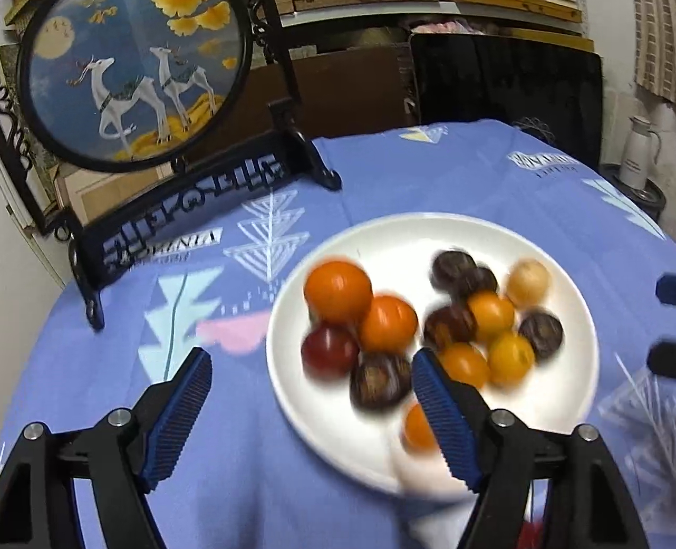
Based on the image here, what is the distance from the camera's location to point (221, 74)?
1.115 feet

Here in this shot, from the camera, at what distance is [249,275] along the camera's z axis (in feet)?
1.117

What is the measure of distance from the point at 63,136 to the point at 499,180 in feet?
1.872

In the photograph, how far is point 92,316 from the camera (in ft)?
0.981

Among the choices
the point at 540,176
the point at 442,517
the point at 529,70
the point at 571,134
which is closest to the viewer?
the point at 442,517

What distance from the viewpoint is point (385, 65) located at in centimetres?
96.6

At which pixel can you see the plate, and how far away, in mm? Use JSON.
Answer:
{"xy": [574, 397], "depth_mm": 165}

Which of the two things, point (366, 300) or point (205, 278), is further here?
point (205, 278)

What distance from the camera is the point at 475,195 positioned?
1.285 ft

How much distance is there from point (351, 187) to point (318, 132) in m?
0.752

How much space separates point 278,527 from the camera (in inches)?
6.15

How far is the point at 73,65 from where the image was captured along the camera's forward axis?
0.213 metres

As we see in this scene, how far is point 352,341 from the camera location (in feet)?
0.710

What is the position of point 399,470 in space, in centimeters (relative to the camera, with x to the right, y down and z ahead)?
(3.8, 11.4, 16.3)

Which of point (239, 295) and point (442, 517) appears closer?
point (442, 517)

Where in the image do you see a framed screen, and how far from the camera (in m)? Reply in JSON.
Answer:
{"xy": [133, 66], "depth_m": 0.265}

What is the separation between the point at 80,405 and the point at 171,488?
147 millimetres

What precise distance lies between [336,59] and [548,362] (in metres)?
1.105

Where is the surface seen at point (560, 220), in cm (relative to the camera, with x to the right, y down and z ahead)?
(27.8, -6.5, 32.9)
